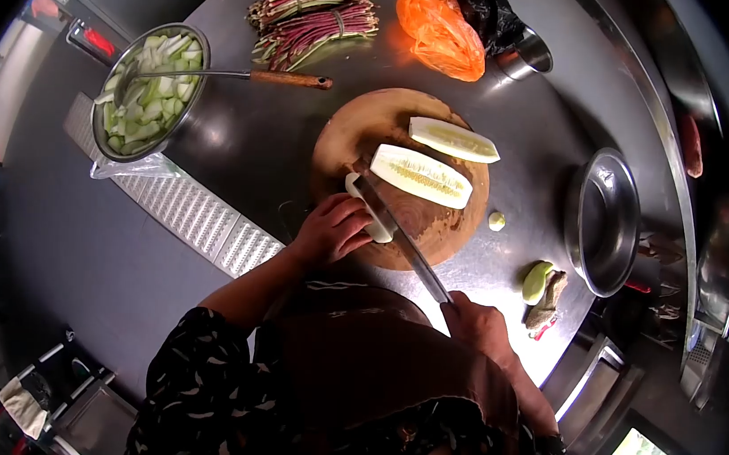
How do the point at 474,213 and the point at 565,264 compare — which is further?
the point at 565,264

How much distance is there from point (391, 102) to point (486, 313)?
37.3 cm

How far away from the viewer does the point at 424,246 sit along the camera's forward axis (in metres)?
0.482

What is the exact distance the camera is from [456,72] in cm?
50.8

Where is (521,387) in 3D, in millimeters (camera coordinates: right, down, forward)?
(208, 204, 268)

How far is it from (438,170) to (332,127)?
0.190 m

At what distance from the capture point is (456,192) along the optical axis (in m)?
0.445

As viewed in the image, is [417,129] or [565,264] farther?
[565,264]

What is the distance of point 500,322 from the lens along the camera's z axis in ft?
1.031

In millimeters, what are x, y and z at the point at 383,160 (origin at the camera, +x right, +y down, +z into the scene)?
(30, -107, 426)

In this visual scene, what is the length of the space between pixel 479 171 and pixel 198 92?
1.693 feet

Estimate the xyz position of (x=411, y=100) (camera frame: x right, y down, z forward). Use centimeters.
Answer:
(8.5, -23.4, 45.6)

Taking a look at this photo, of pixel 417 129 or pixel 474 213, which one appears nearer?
pixel 417 129

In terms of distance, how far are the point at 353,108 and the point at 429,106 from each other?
0.469ft

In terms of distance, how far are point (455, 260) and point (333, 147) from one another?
1.082ft

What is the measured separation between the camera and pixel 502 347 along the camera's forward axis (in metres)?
0.298

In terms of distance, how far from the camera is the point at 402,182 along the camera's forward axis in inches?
17.08

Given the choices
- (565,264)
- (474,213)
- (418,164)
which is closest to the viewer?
(418,164)

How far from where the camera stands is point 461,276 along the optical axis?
21.66 inches

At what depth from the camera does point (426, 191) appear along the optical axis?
0.440 m

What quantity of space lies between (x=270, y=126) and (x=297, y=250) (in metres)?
0.249

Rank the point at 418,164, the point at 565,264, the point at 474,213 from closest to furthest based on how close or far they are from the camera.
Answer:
the point at 418,164 < the point at 474,213 < the point at 565,264

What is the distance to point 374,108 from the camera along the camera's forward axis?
1.458 feet
